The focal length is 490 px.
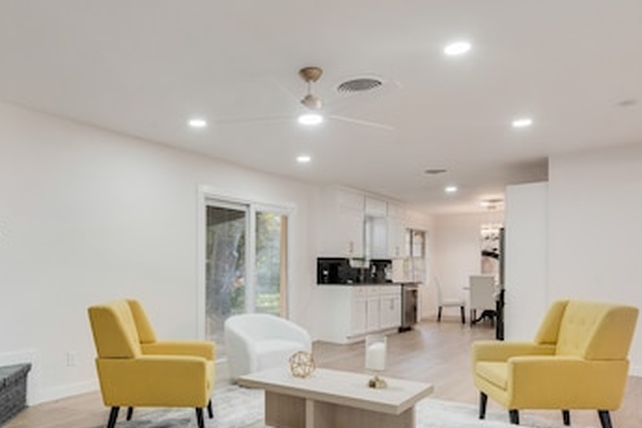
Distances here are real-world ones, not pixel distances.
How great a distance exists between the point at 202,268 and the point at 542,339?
335 cm

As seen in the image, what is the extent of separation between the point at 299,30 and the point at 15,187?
8.51ft

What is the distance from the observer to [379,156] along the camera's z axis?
18.6 ft

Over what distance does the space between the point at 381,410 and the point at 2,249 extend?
307 centimetres

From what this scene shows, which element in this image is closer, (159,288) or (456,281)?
(159,288)

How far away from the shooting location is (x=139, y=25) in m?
2.60

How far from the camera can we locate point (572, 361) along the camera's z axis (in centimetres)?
297

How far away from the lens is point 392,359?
599 centimetres

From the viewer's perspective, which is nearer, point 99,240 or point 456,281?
point 99,240

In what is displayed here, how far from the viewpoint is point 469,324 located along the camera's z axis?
9997mm

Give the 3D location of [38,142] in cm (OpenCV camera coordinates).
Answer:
(-233, -57, 386)

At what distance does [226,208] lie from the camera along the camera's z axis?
5.84m

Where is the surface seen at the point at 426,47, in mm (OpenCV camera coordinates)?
(567, -911, 2985)

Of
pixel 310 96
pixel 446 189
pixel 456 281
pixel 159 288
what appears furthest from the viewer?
pixel 456 281

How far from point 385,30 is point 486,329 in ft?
24.8

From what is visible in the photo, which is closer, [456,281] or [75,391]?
[75,391]

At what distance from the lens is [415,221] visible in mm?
11000

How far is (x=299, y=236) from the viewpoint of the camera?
707cm

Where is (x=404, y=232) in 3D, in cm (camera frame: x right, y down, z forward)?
(153, 42, 968)

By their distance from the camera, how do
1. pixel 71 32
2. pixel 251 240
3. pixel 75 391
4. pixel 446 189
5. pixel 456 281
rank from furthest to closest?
pixel 456 281
pixel 446 189
pixel 251 240
pixel 75 391
pixel 71 32

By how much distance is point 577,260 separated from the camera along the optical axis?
5621 mm

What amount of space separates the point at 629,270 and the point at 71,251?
5.49 meters

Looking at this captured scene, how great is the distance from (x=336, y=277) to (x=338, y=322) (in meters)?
0.67
